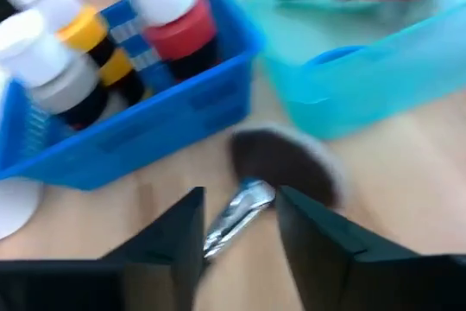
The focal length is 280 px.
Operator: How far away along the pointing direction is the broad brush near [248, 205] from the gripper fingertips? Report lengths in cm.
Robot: 3.7 centimeters
